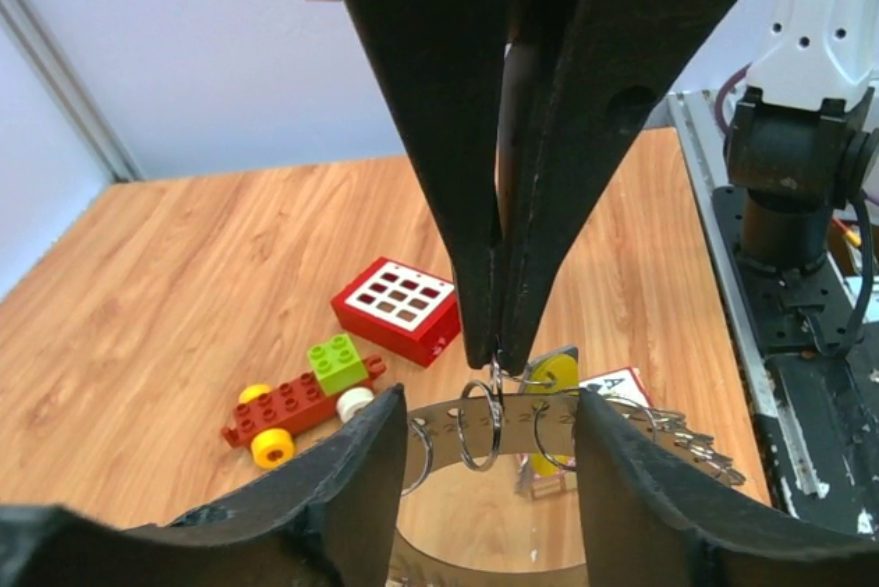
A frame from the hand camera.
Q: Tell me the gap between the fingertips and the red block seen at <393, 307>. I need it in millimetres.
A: 331 mm
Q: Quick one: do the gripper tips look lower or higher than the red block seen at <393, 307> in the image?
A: lower
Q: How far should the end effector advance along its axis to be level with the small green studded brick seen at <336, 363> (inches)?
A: 6.5 in
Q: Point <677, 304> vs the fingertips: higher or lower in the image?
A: higher
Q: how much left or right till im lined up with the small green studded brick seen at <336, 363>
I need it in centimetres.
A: 11.1 cm to the left
